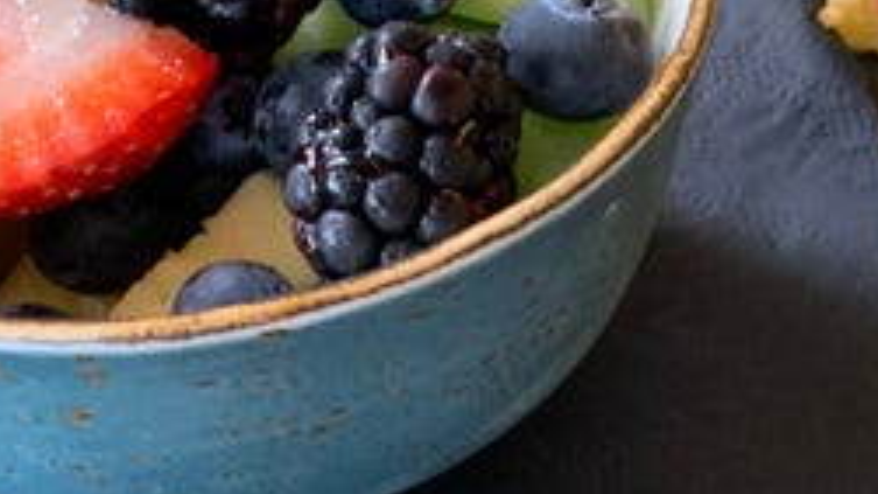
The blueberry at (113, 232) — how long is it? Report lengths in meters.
around 0.015 m

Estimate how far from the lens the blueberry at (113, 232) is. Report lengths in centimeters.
around 27.7 cm

